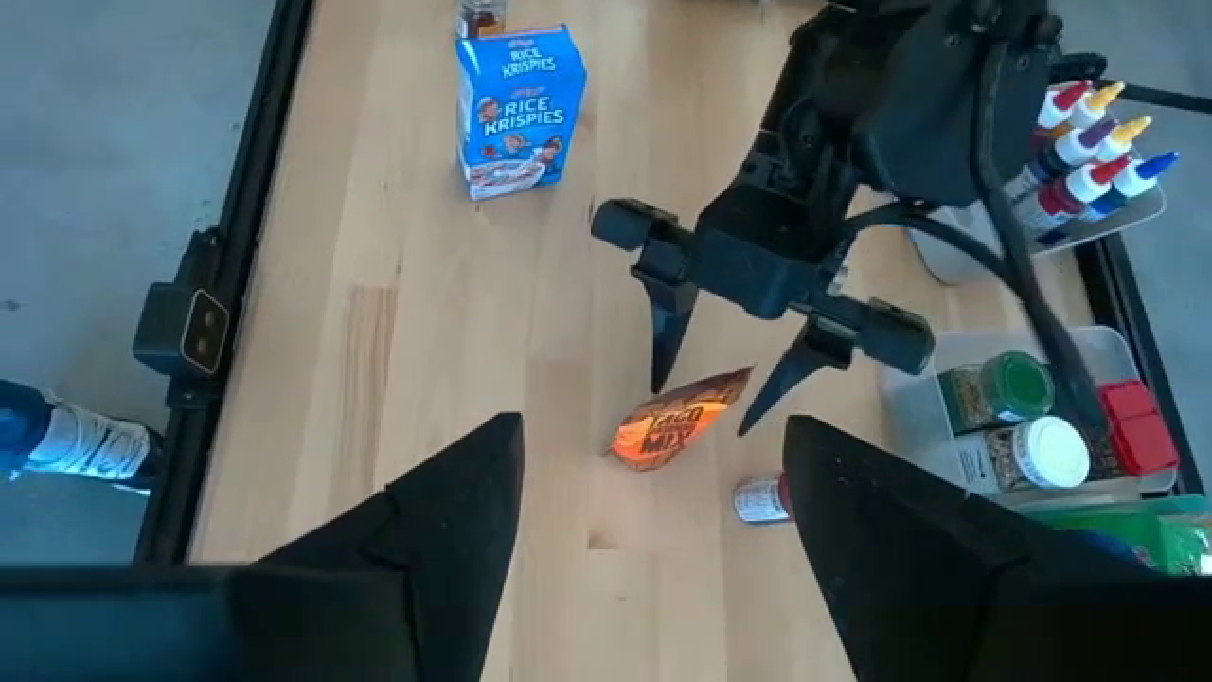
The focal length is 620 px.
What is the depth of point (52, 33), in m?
1.318
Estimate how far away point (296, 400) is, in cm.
39.8
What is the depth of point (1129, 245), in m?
1.871
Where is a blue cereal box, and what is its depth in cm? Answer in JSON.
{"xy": [523, 69], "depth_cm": 36.6}
